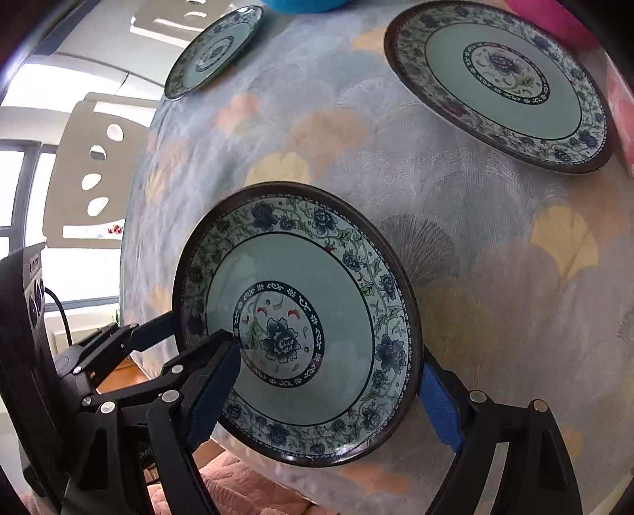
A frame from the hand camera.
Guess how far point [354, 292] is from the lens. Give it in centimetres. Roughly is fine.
approx. 11 centimetres
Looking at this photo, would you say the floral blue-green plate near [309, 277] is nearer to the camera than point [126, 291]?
yes
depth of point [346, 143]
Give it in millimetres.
approx. 138 millimetres
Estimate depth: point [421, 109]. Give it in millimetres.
approx. 116 millimetres
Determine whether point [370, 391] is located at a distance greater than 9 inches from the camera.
no
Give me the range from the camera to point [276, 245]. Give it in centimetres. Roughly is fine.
approx. 12 centimetres
